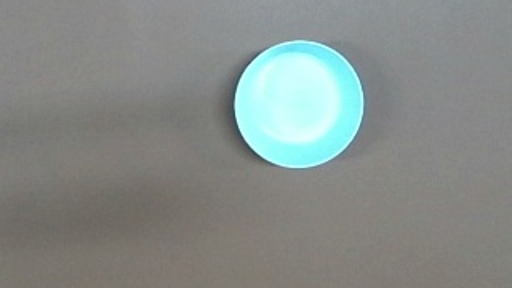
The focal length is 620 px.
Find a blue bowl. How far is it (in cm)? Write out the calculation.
Position in the image: (300, 101)
Endpoints: (236, 104), (364, 104)
Size in pixels = 364 - 236 = 128 px
Real size ≈ 12.1 cm
Distance = focal length × real size / size in pixels = 620 × 12.1 / 128 = 58.6 cm
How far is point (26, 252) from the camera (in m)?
0.65
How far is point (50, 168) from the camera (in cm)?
63.4
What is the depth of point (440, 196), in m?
0.63
